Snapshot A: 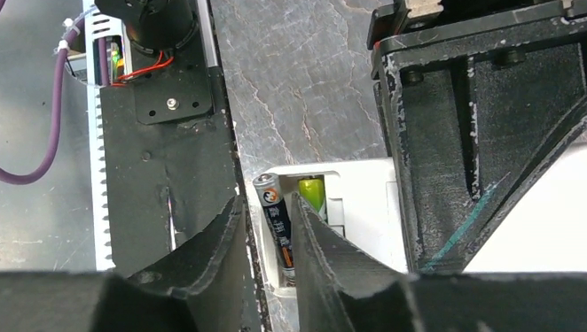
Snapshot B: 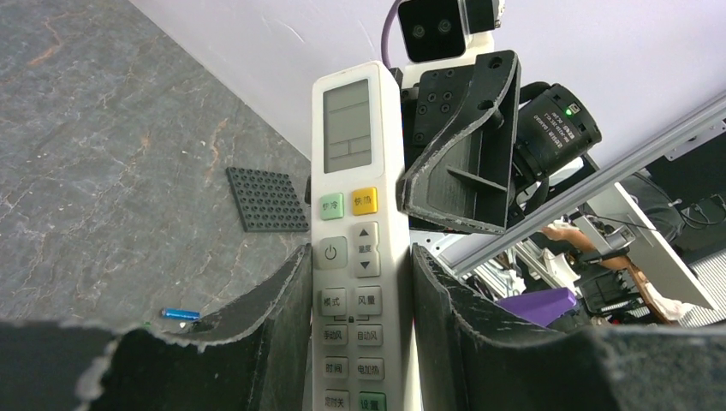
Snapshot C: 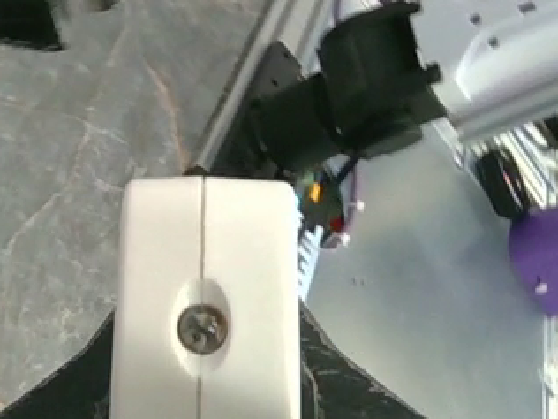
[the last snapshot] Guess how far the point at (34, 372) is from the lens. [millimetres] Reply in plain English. Its depth is about 370 millimetres.
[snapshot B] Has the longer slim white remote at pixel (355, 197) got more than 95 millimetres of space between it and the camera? yes
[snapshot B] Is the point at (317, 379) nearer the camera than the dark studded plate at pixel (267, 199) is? yes
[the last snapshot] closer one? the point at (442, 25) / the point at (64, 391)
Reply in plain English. I'd say the point at (64, 391).
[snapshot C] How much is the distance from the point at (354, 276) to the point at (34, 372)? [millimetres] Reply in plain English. Just about 317 millimetres.
